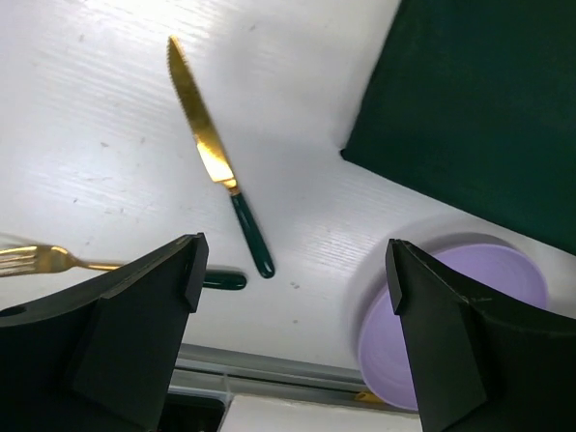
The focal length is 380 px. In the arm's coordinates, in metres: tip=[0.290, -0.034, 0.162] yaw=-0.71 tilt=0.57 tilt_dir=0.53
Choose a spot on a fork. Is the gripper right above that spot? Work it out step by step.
Fork: pixel (31, 258)
Going straight down, the gripper lands at: (261, 157)
Offset right in the picture ≈ -0.176 m
Offset up in the picture ≈ -0.071 m
Picture right, in the arm's axes = (cos(yaw), sin(yaw)) = (cos(-0.71), sin(-0.71)) = (0.758, -0.652)
Picture up, in the arm's axes = (-sin(yaw), cos(yaw)) = (0.652, 0.758)
Move = offset right · picture right + offset up · picture up = -0.176 · (0.758, -0.652) + (-0.071) · (0.652, 0.758) = (-0.180, 0.061) m
Target = tip + move = (0.290, -0.034) + (-0.180, 0.061) = (0.110, 0.027) m
Distance to move = √((-0.180)² + 0.061²) = 0.190 m
Lined up (within 0.02 m)? 0.190 ≥ 0.02, so no
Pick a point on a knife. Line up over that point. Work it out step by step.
Knife: pixel (209, 144)
Going straight down, the gripper lands at: (261, 157)
Offset right in the picture ≈ -0.038 m
Offset up in the picture ≈ 0.012 m
Picture right, in the arm's axes = (cos(yaw), sin(yaw)) = (cos(-0.71), sin(-0.71)) = (0.758, -0.652)
Picture up, in the arm's axes = (-sin(yaw), cos(yaw)) = (0.652, 0.758)
Move = offset right · picture right + offset up · picture up = -0.038 · (0.758, -0.652) + 0.012 · (0.652, 0.758) = (-0.021, 0.034) m
Target = tip + move = (0.290, -0.034) + (-0.021, 0.034) = (0.269, 0.000) m
Distance to move = √((-0.021)² + 0.034²) = 0.040 m
Lined up before the move (within 0.02 m)? 0.040 ≥ 0.02, so no
